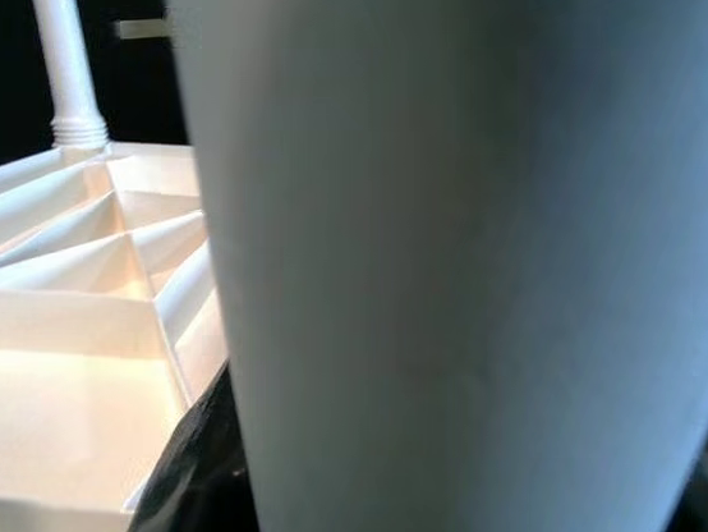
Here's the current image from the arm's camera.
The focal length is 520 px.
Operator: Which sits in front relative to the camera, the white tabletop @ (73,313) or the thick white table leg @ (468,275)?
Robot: The thick white table leg is nearer.
